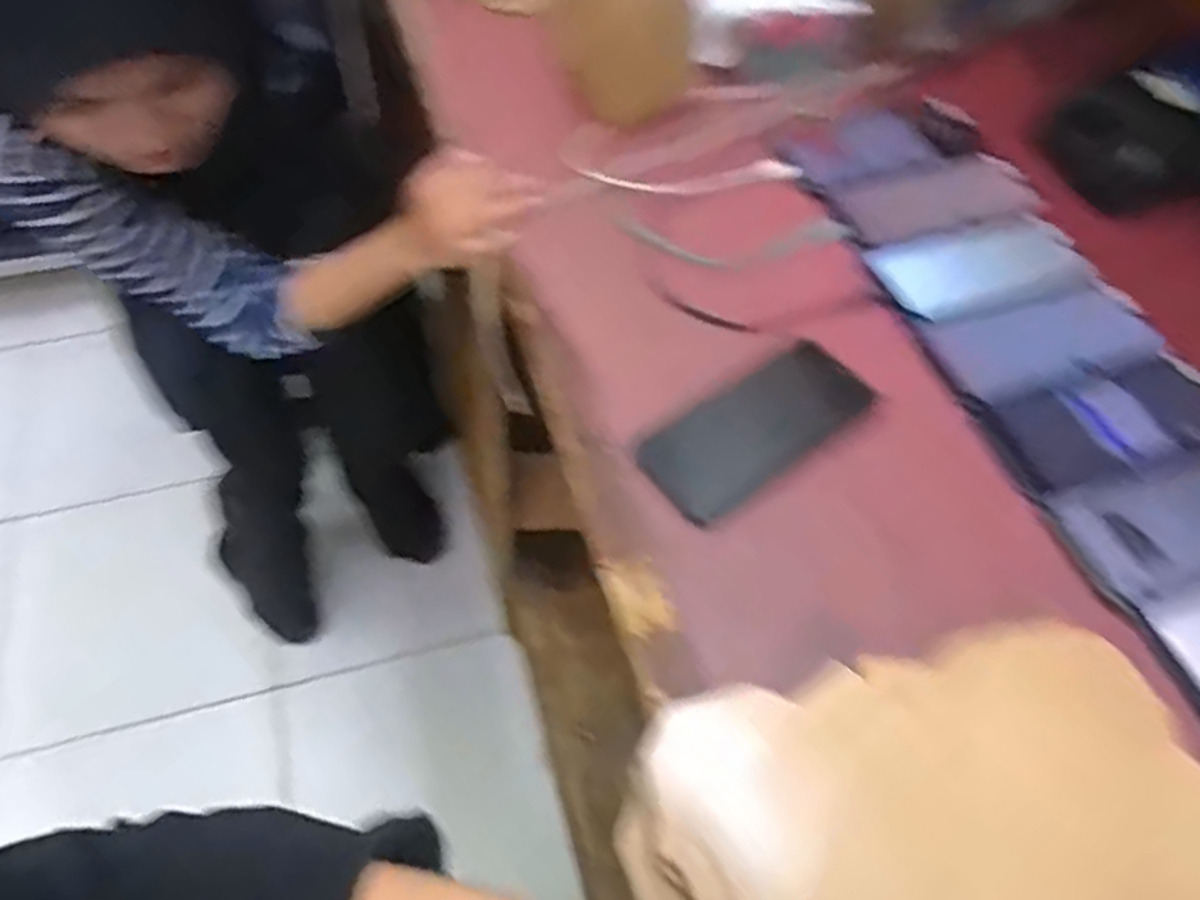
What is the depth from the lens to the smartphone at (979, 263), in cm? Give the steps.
Opposite edges: (884, 290), (1073, 248)
True size across the view ≈ 14.6 cm
Size in pixels = √((1073 − 884)² + (290 − 248)²) = 194 px
Focal length ≈ 870 px
Distance from the camera = focal length × true size / size in pixels = 870 × 14.6 / 194 = 65.5 cm
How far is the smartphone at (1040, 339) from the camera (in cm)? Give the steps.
Opposite edges: (944, 372), (1151, 327)
True size across the view ≈ 14.9 cm
Size in pixels = √((1151 − 944)² + (372 − 327)²) = 212 px
Distance from the camera = focal length × true size / size in pixels = 870 × 14.9 / 212 = 61.1 cm
